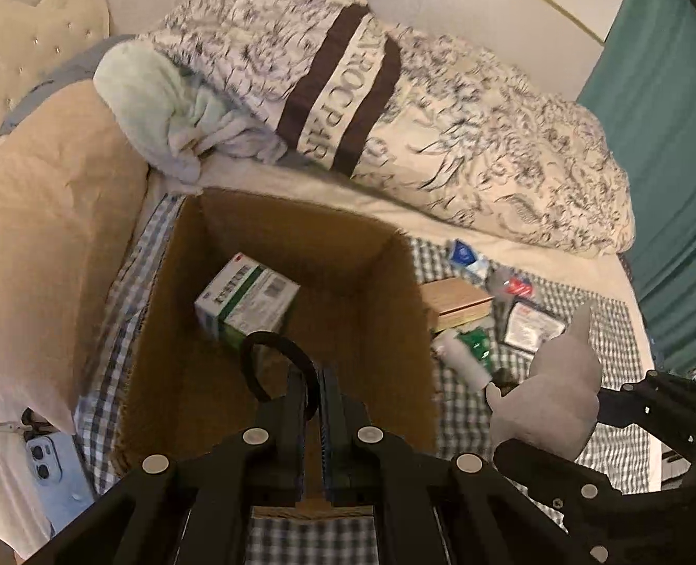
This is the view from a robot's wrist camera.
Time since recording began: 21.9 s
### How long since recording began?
It has been 21.9 seconds since recording began.

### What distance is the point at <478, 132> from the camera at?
~17.8 inches.

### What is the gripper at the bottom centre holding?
It is holding a black, curved loop-like object between its jaws.

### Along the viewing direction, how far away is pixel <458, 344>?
~15.5 inches.

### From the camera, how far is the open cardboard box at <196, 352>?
~12.4 inches.

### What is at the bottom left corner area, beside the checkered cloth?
It is a light blue smartphone with its rear cameras showing.

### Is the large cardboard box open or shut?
Open at the top

